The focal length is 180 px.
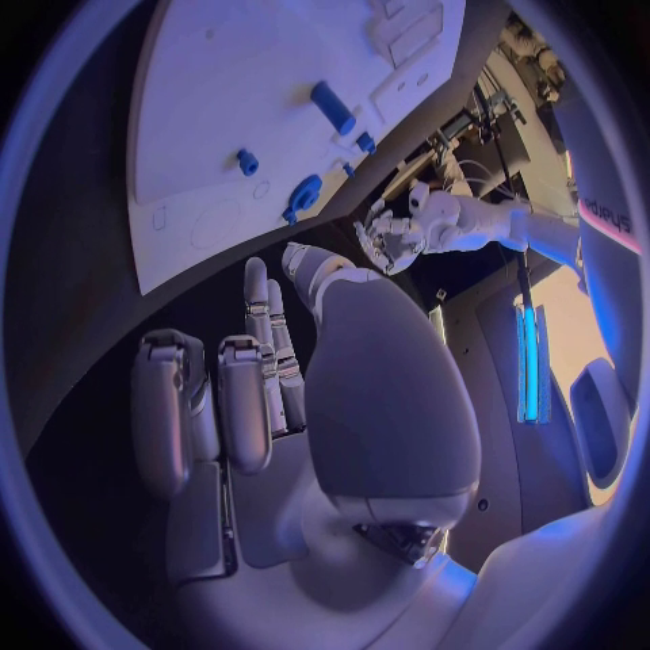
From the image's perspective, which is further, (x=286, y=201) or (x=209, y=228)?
(x=286, y=201)

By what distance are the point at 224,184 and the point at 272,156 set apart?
0.181 ft

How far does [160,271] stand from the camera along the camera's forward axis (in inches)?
6.00

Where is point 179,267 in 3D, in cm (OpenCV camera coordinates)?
(-17.0, -5.5, 17.9)

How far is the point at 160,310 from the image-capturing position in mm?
216

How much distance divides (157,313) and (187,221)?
15.7 centimetres

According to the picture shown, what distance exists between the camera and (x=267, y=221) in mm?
270

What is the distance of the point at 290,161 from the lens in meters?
0.181

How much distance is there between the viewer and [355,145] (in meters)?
0.229

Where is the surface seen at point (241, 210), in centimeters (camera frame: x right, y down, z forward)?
(-9.6, -11.2, 19.5)

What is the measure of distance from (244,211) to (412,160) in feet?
5.509

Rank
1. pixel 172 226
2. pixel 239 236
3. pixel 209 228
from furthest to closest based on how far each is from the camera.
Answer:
pixel 239 236 > pixel 209 228 > pixel 172 226

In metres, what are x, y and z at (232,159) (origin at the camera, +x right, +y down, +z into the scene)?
(-0.074, -0.111, 0.119)

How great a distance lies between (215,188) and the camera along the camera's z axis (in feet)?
0.442

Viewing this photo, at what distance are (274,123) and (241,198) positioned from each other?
0.081 meters

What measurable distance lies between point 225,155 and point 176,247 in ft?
0.309

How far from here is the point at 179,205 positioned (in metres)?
0.113

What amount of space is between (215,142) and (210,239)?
11.5cm

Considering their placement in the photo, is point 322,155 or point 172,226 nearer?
point 172,226

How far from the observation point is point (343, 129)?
0.107 metres

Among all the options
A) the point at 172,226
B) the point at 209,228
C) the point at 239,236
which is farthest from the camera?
the point at 239,236

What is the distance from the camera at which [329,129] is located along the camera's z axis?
16.8 centimetres

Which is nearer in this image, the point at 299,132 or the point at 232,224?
the point at 299,132
